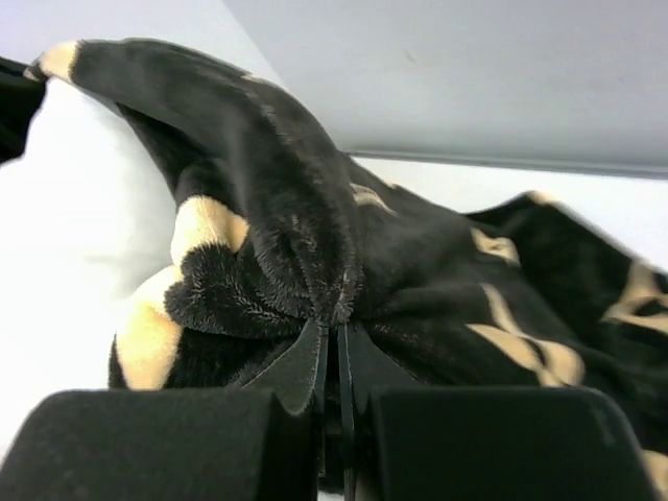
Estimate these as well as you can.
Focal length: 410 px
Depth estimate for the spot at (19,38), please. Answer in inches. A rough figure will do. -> 25 inches
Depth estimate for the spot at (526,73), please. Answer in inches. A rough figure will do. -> 24 inches
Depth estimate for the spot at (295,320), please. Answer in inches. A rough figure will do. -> 5 inches
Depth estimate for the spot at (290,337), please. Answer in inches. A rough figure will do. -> 6 inches
